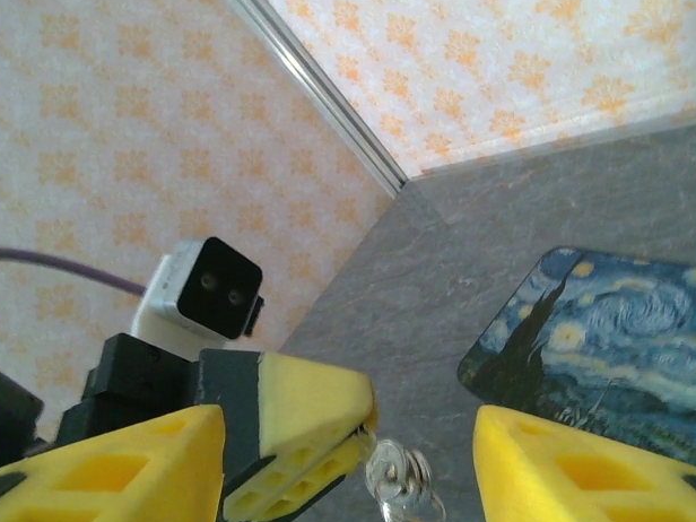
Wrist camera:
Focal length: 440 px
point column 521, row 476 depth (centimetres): 7
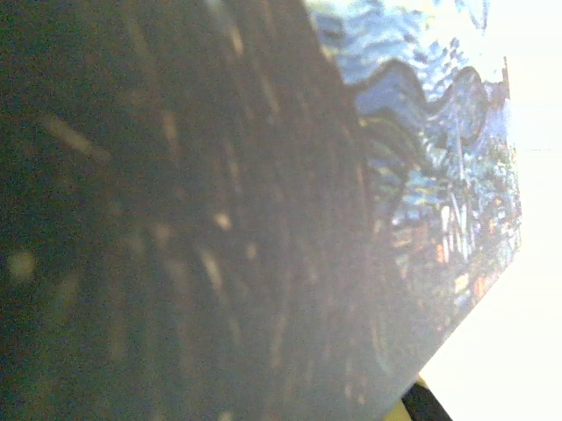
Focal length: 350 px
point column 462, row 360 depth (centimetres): 67
